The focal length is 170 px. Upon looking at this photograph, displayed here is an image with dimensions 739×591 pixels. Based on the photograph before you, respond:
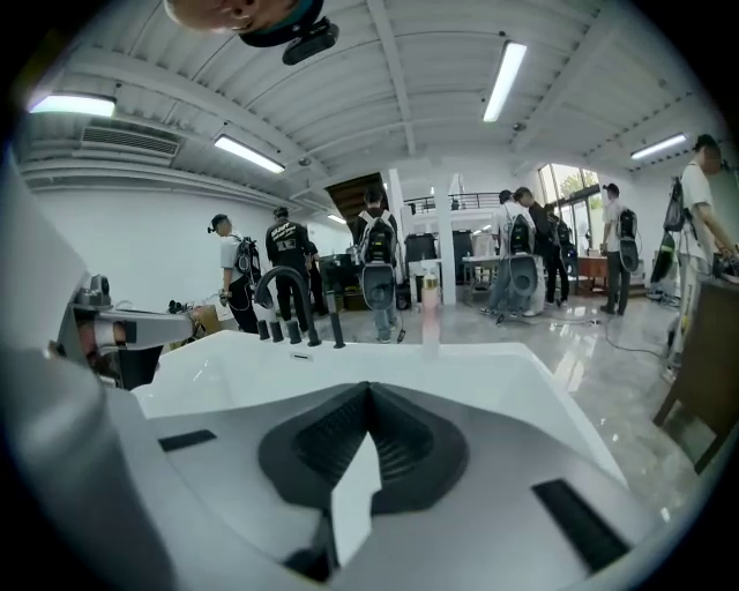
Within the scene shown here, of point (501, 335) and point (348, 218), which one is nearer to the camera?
point (501, 335)

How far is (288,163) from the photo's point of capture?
2.253 m

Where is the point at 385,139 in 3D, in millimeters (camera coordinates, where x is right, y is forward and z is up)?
(220, 2277, 2572)

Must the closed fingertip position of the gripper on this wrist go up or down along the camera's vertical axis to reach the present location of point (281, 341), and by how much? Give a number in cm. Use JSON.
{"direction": "down", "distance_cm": 13.6}

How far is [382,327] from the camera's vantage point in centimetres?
188.9

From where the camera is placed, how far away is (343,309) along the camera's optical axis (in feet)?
11.440

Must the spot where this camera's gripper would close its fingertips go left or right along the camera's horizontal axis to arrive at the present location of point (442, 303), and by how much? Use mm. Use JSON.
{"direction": "right", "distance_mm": 1298}

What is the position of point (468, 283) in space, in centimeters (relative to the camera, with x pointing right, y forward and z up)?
(182.2, 303.6, 23.7)

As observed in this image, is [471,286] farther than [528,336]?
Yes

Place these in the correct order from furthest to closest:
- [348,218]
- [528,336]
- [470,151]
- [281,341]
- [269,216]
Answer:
[348,218] → [269,216] → [470,151] → [528,336] → [281,341]

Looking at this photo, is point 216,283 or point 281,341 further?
point 216,283

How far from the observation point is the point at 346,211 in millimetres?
4228

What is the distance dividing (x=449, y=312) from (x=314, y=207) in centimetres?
405.1

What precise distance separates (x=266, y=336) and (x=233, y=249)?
59.25 inches

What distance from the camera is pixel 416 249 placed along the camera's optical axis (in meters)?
3.099

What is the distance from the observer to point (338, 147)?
7.757ft

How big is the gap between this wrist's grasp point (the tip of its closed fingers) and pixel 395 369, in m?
0.397

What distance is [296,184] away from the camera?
3123 millimetres

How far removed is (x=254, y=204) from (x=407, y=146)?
3247mm

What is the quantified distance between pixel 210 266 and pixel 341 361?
10.682 feet

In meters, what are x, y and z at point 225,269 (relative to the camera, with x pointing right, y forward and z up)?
(-1.601, 1.572, 0.290)

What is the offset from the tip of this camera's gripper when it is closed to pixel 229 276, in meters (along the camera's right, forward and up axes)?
(-1.562, 1.493, 0.268)

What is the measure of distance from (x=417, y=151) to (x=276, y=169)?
93.75 inches

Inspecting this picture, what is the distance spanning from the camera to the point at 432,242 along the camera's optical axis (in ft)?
10.052

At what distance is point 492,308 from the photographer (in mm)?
2139

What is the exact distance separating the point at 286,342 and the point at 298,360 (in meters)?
0.126

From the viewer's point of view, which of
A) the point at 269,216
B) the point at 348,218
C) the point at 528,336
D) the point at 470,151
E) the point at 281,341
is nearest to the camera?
the point at 281,341
